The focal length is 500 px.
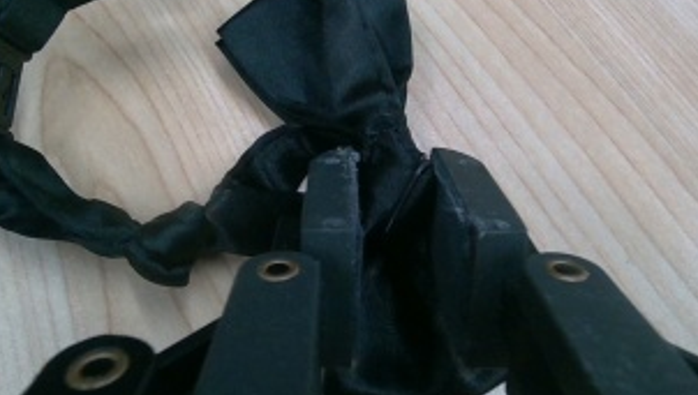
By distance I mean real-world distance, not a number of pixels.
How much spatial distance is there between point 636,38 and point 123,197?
0.477 ft

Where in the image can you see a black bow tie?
[320,40]

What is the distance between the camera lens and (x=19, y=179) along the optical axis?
0.290ft

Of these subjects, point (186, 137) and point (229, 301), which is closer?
point (229, 301)

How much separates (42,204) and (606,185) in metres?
0.12

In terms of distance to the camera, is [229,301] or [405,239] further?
[405,239]

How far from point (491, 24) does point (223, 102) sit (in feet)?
0.26

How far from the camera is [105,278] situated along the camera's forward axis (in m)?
0.10

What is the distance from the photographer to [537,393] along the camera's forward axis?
0.06 meters

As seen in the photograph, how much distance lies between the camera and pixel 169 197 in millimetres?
112

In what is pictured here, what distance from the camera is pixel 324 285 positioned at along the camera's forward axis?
7.2cm

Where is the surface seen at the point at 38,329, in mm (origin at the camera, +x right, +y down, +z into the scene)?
(-61, 26, 100)

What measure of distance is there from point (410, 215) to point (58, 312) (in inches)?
2.85

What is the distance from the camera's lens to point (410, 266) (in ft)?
0.30

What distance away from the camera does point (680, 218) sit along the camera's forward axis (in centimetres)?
12.0

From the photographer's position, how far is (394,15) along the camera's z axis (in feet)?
0.38

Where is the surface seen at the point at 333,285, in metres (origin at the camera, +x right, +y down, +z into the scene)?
(-0.002, 0.012, 0.072)

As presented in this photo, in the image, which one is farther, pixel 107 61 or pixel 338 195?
pixel 107 61
